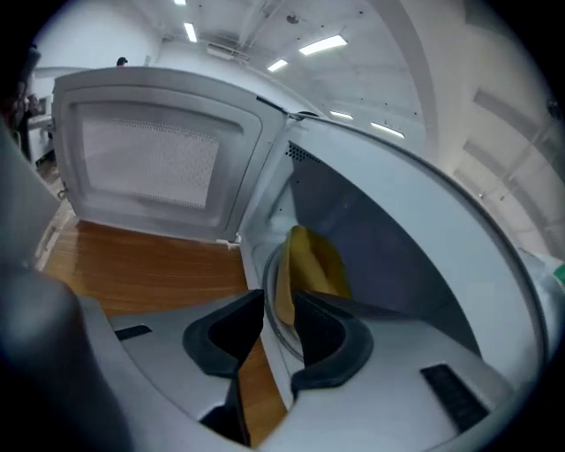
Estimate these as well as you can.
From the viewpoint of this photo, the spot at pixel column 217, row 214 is 22.2 cm away.
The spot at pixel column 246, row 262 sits 22.9 cm from the camera.
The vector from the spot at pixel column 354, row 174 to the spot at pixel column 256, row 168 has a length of 13.9 cm.
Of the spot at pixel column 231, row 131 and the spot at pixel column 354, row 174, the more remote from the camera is the spot at pixel column 231, row 131.
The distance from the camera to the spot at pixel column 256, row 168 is 18.1 cm.
